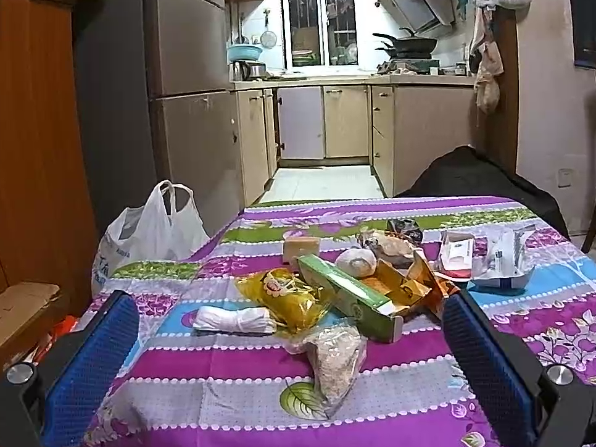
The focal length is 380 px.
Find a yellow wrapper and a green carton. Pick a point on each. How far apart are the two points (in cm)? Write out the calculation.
Yellow wrapper: at (297, 305), depth ≈ 37.9 cm
Green carton: at (376, 314), depth ≈ 35.9 cm
Offset across the image ≈ 7.9 cm
Depth offset = 37.9 − 35.9 = 2.0 cm
Total distance = √(offset across the image² + depth offset²) = √(7.9² + 2.0²) = 8.1 cm
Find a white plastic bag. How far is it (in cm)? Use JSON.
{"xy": [142, 233], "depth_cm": 84.3}
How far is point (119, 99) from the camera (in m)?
1.043
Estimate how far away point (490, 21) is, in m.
1.534
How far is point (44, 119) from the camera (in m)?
0.859
